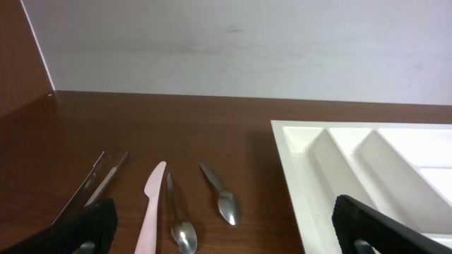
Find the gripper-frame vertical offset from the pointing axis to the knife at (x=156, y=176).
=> 0.151 m down
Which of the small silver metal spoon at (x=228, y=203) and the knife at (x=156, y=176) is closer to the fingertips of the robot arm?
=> the small silver metal spoon
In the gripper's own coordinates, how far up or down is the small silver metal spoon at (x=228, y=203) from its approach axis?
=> 0.140 m down
